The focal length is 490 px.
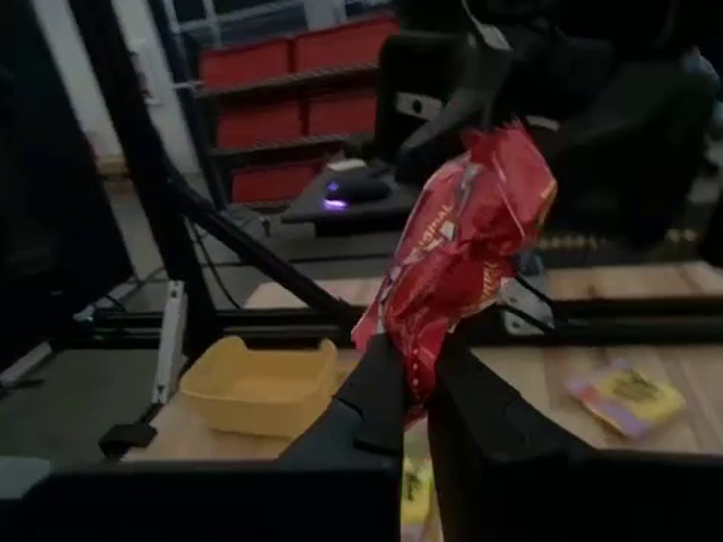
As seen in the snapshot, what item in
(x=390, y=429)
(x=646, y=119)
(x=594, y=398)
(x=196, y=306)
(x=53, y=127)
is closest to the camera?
(x=390, y=429)

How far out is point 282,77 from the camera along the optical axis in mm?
2563

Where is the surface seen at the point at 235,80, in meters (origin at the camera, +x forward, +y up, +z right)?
(2.652, 1.033, -0.684)

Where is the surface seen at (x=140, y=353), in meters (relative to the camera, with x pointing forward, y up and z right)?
(0.702, -0.119, -0.319)

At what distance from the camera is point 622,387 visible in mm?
466

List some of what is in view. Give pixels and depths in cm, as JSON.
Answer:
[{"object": "red packet", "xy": [414, 359], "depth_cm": 9.3}]

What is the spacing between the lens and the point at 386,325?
0.10 meters

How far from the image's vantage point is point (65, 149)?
2881 millimetres

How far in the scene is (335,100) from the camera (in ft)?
8.51

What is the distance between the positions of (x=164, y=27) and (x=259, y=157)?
0.94 m

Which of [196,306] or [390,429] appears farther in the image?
[196,306]

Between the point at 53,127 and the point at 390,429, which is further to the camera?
the point at 53,127

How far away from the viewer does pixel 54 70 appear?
9.369 feet

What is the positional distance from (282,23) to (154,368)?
2539 mm

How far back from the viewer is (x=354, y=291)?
74.4cm

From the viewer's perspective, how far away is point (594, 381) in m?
0.48

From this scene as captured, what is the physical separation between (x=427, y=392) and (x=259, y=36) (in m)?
3.03

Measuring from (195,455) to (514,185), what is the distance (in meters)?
0.48
